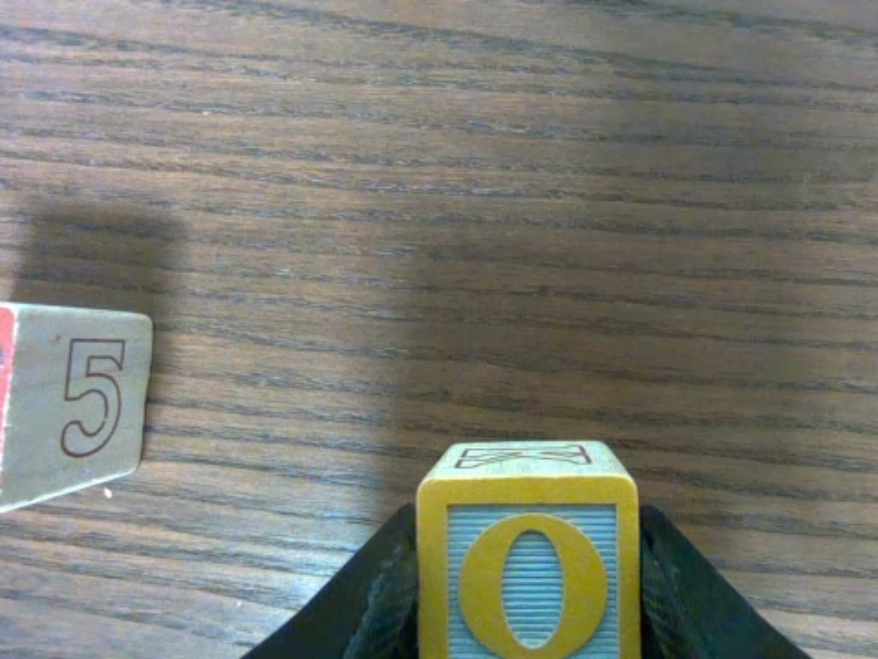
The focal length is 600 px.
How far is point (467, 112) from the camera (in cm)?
11.1
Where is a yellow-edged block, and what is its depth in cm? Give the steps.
Pixel: (525, 502)
Edge pixels: (419, 550), (637, 550)
Apparent size = 637 - 419 = 218 px
Actual size ≈ 2.8 cm
Distance from the camera = focal length * actual size / apparent size = 600 * 2.8 / 218 = 7.7 cm
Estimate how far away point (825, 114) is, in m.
0.109
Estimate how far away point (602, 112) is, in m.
0.110
